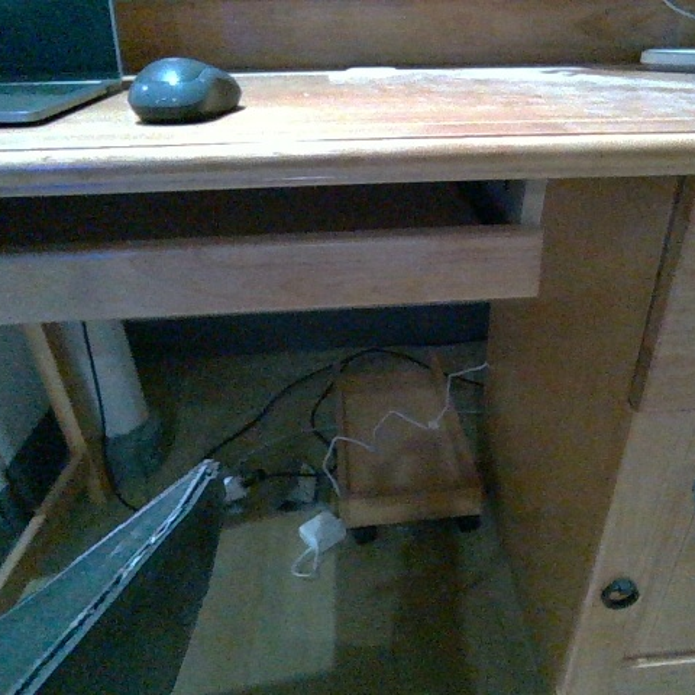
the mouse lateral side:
left
